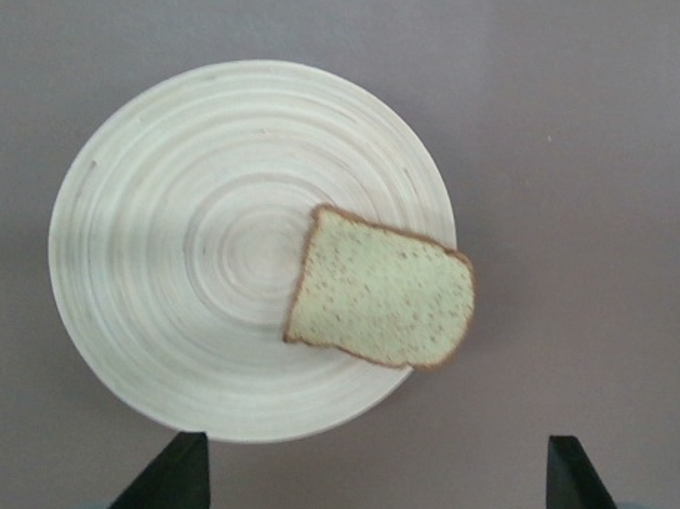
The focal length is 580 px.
<question>Keeping the camera still, which direction would the plate near (180,224) have to move to be centred left-to-right in the image? Answer left or right.</question>
<answer>right</answer>
<question>Look at the plate near (180,224): is the bread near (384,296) to its left or its right in the photo?</question>
<answer>right</answer>
<question>Can you tell me whether the gripper should move up or down in the image to get away from the plate near (180,224)?</question>
<answer>down</answer>
